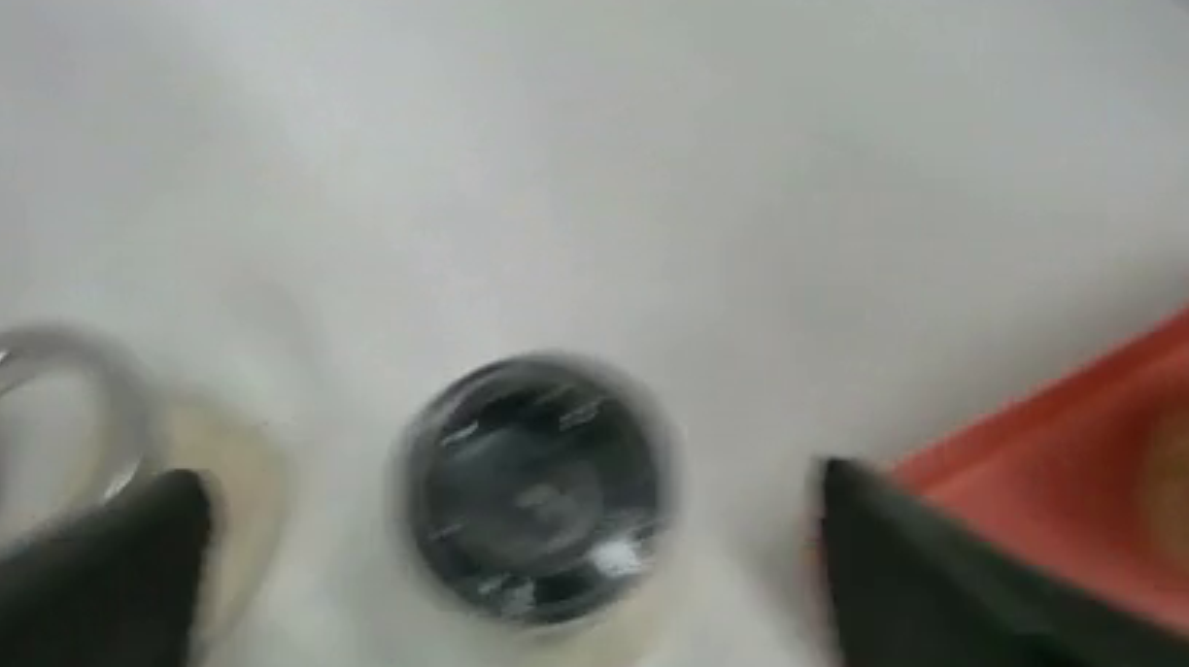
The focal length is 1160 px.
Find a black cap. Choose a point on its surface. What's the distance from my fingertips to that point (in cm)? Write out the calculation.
Where the fingertips would meet: at (513, 489), depth ≈ 14.9 cm
Black cap: at (537, 490), depth ≈ 25.1 cm
Forward = object depth - fingertip depth = 25.1 - 14.9 = 10.2 cm
Right of the fingertips ≈ 0.2 cm
Down from the fingertips ≈ 1.3 cm
Total distance = √(forward² + right² + down²) = √(10.2² + 0.2² + 1.3²) = 10.3 cm
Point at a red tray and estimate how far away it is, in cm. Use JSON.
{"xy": [1036, 476], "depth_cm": 36.9}
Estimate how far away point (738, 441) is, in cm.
38.5
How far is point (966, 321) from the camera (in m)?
0.395
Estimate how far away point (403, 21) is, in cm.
46.5
